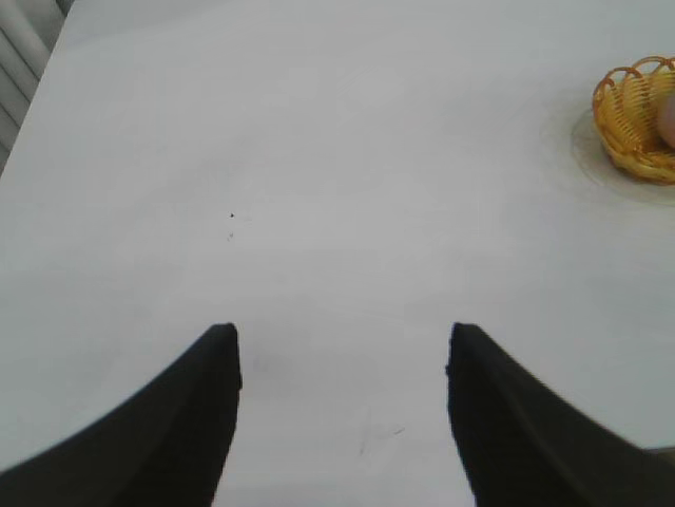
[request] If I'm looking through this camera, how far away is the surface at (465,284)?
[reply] 39.2 centimetres
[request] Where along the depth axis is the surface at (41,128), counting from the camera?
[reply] 50.3 centimetres
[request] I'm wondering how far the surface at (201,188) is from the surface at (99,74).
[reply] 19.9 centimetres
